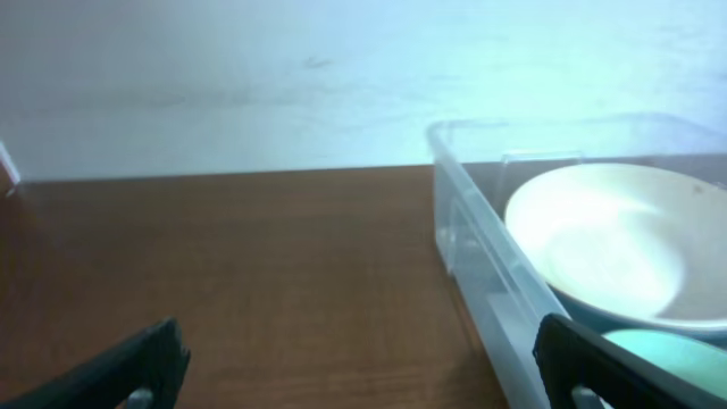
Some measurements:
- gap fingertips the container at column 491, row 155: 376 mm.
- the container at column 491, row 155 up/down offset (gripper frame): Down by 63 mm.
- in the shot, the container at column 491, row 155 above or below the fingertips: Above.
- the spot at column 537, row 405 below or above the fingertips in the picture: Below.
